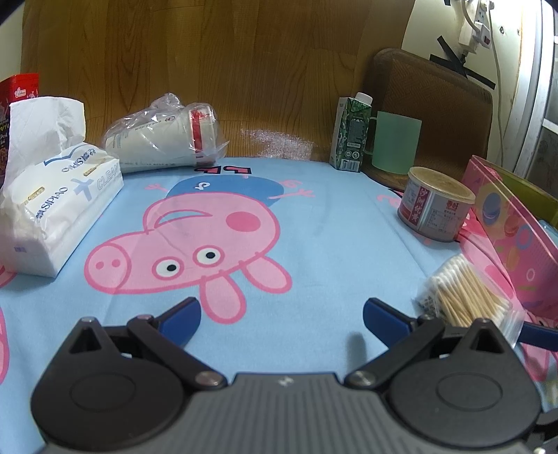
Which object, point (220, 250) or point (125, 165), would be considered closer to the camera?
point (220, 250)

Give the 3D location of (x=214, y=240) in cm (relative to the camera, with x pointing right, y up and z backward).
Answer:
(-5.9, 0.0, -20.9)

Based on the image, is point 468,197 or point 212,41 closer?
point 468,197

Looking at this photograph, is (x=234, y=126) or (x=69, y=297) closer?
(x=69, y=297)

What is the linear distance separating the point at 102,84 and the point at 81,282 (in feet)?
1.270

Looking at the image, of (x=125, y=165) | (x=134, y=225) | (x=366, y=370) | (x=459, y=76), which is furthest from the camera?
(x=459, y=76)

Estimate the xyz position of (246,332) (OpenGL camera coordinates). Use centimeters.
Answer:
(-2.3, -5.4, -14.4)

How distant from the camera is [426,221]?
0.815 ft

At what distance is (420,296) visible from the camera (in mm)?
174

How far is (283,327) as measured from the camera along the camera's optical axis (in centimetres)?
15.0

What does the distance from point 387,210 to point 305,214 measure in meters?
0.108

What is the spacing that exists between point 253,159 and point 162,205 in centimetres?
18.5

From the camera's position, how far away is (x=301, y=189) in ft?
1.017

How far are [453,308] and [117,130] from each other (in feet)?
1.379

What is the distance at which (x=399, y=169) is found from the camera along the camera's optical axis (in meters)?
0.410

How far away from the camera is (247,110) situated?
404 mm

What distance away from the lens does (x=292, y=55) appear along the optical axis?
1.151ft

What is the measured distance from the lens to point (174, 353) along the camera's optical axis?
6.9 centimetres

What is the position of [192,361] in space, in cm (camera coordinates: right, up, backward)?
(-2.7, -3.5, -6.6)

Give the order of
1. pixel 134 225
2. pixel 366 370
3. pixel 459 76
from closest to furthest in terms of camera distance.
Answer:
pixel 366 370 → pixel 134 225 → pixel 459 76

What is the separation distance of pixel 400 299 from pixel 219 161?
0.308 meters

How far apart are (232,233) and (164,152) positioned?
0.564 feet

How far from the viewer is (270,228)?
23.3cm
